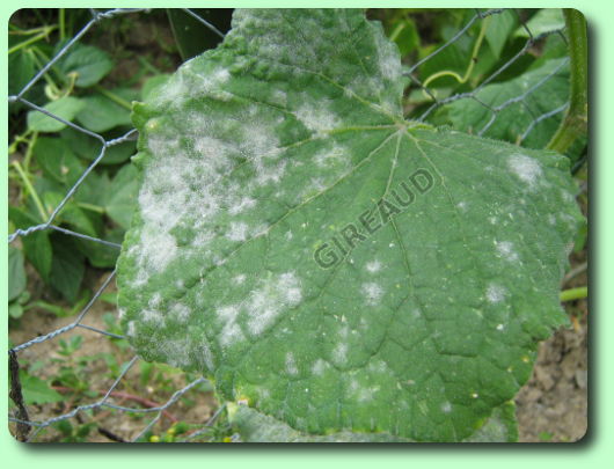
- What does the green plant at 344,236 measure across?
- 163 mm
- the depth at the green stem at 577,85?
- 408 mm
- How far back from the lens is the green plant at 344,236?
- 364 mm
